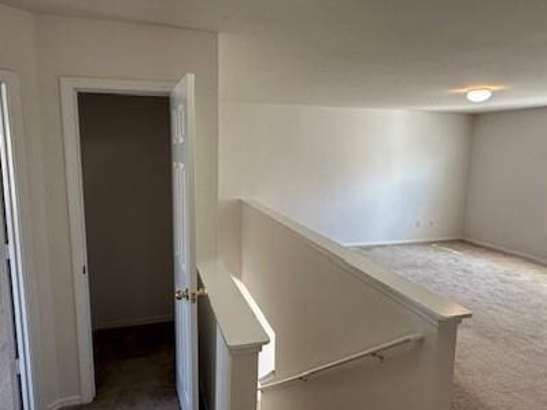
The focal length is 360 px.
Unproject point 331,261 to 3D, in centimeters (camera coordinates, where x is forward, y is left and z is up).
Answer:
(281, -43, -44)

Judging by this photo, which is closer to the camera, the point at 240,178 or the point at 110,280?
the point at 110,280

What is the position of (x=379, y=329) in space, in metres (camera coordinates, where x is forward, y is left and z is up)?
(2.25, -0.64, -0.77)

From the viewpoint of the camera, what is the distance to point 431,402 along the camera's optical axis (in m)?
1.79

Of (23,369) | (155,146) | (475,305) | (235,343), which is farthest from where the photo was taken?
(475,305)

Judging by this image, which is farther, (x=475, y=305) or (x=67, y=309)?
(x=475, y=305)

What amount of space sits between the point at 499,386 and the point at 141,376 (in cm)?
268

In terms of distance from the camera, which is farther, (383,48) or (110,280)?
(110,280)

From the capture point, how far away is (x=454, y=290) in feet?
15.5

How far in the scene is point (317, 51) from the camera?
2.80 meters

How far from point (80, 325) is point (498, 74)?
423cm

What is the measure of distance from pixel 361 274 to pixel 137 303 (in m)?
2.37

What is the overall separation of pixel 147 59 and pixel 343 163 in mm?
4780

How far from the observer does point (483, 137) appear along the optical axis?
23.3ft

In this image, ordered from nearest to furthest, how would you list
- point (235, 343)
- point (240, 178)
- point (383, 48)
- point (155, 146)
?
point (235, 343), point (383, 48), point (155, 146), point (240, 178)

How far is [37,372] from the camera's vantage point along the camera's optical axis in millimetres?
2090

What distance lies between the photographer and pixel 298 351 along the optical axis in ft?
11.9

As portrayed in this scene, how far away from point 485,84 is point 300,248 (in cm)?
284

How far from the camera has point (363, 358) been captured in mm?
2362

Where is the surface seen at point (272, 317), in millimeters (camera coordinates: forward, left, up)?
(4485, 37, -1406)

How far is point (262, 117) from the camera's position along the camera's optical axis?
582cm

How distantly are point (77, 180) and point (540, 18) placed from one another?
2857mm

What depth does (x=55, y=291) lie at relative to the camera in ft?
7.09
